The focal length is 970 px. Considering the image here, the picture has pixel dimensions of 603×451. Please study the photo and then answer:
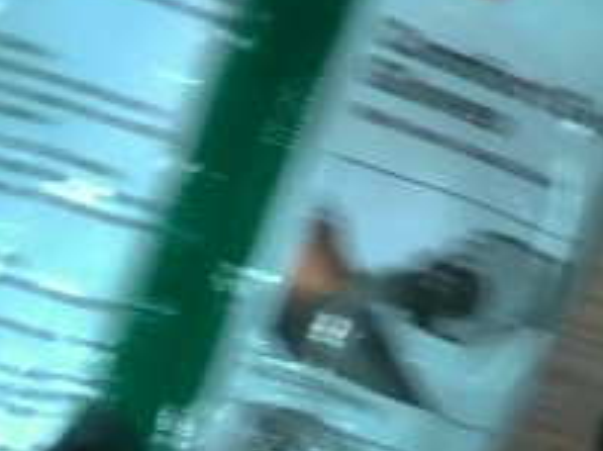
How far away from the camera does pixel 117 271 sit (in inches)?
6.36

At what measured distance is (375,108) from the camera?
0.530ft

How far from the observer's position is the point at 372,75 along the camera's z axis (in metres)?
0.16

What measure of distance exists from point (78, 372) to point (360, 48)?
0.07 metres

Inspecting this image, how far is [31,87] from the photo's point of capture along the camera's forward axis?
14.9 centimetres

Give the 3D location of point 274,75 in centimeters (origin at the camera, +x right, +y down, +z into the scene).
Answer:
(-0.4, -2.5, 15.7)

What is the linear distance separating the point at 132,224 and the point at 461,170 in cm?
5.7

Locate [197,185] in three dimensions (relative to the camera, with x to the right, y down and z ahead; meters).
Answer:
(-0.017, -0.007, 0.160)

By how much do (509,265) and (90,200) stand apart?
0.07 metres

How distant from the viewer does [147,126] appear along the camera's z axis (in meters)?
0.15

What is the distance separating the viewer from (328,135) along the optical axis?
0.530 ft

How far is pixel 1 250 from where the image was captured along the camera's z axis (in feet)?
0.51

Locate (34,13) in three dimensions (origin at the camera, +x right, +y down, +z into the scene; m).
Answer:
(-0.040, -0.032, 0.146)

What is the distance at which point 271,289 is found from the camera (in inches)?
6.64

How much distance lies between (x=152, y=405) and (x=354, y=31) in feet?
0.24

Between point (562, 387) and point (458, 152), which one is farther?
point (562, 387)

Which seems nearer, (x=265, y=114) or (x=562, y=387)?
(x=265, y=114)

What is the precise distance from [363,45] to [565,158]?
4.4 cm

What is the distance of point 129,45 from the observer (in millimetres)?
151

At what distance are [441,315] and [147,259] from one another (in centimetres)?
5.2
